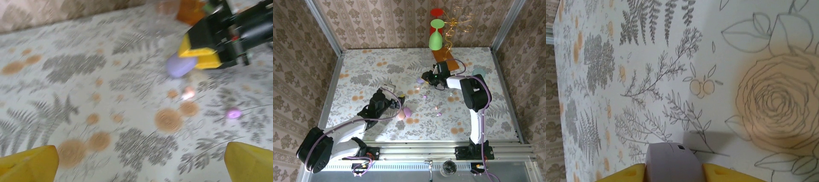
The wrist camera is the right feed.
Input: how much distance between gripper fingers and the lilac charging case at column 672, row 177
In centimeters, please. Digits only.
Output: 1.5
